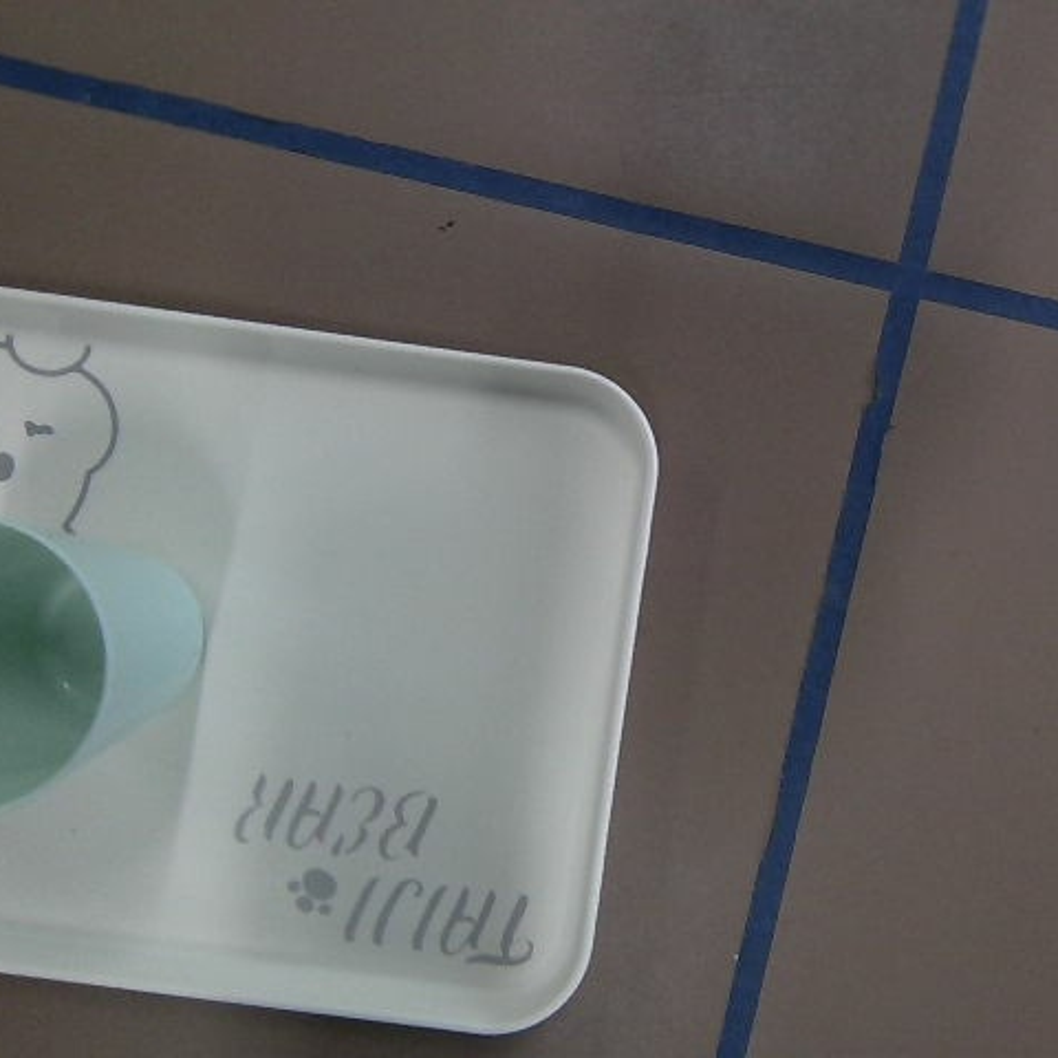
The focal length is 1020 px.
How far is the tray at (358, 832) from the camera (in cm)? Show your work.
Actual size ≈ 22.6 cm
Edge pixels: (220, 1000), (309, 332)
Apparent size = √((309 - 220)² + (1000 - 332)²) = 674 px
Depth = focal length × actual size / apparent size = 1020 × 22.6 / 674 = 34.2 cm
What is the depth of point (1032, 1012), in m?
0.356
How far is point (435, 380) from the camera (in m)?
0.345
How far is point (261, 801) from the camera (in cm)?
34.6
